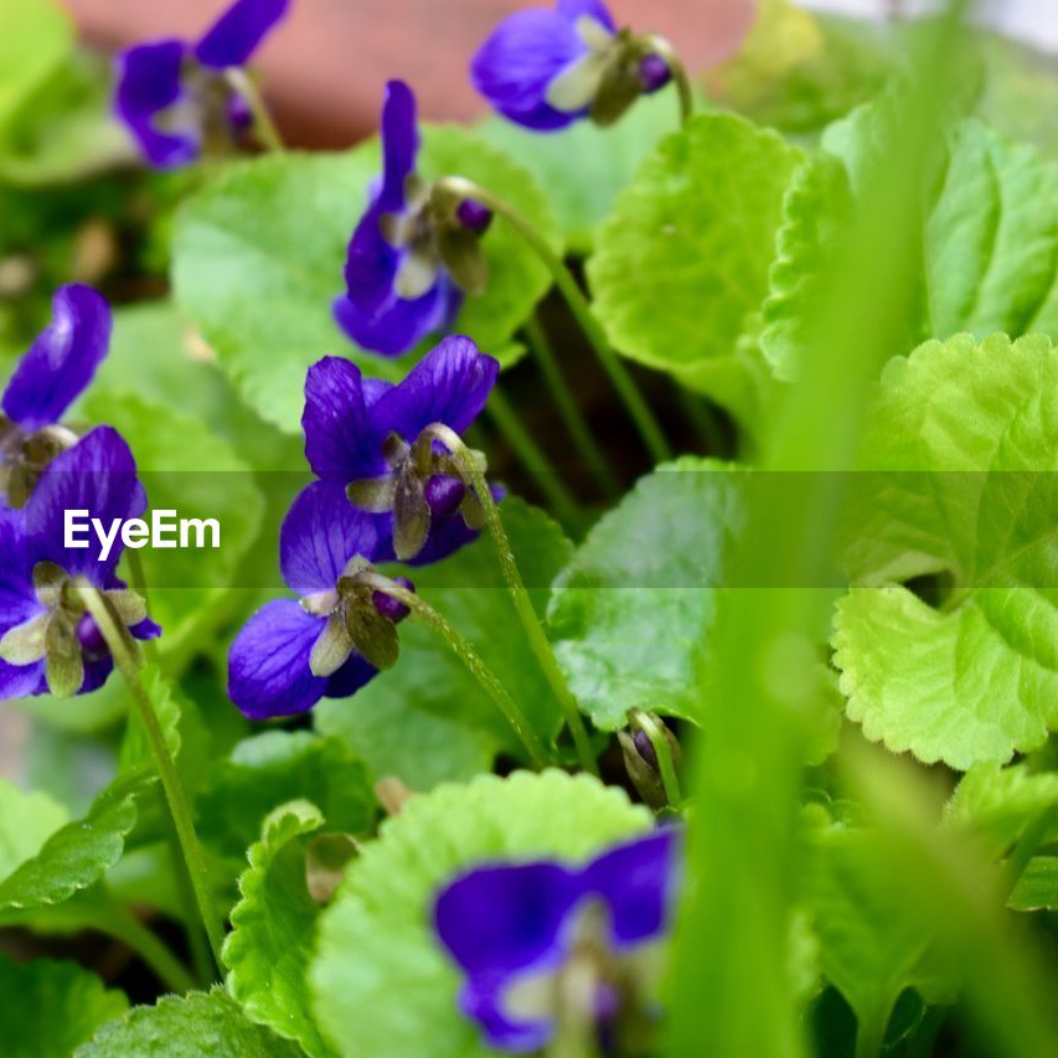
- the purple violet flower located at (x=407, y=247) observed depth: 19 cm
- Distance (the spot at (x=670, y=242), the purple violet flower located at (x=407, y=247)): 2 cm
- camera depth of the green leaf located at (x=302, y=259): 21 cm
